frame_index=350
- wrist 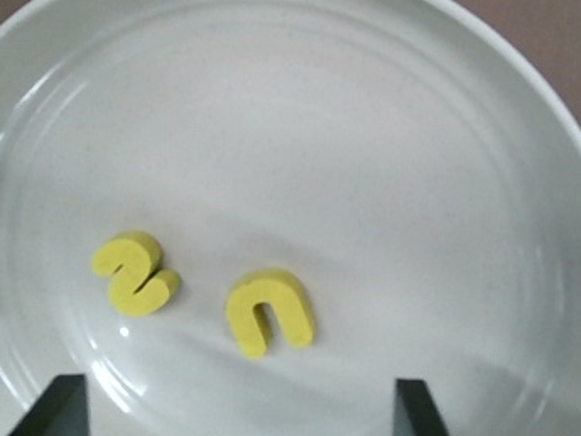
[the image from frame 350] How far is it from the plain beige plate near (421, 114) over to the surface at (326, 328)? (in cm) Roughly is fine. About 7 centimeters.
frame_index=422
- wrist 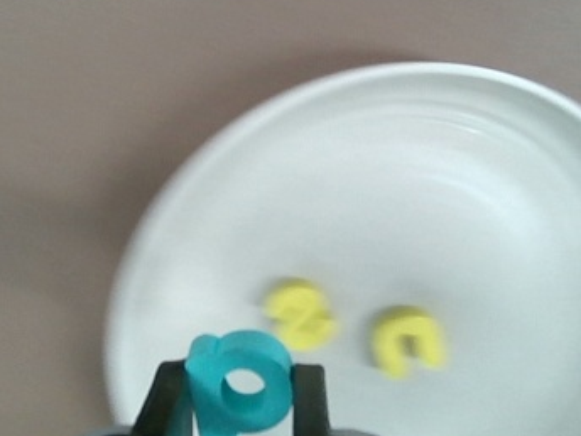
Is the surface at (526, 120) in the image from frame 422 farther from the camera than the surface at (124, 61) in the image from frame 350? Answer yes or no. Yes.
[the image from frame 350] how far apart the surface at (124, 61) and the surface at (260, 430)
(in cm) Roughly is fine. About 12 centimeters.
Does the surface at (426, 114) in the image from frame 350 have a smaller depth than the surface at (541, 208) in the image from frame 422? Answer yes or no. Yes.
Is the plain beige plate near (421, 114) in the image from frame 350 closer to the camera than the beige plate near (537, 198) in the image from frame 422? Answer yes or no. Yes.
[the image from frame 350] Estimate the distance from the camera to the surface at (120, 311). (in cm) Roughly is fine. About 21 centimeters.
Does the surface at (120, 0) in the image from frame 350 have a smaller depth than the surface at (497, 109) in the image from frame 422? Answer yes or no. Yes.
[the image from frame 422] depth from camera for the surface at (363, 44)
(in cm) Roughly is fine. About 22 centimeters.
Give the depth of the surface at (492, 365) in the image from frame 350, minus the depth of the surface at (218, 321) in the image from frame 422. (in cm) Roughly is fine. -5 centimeters.
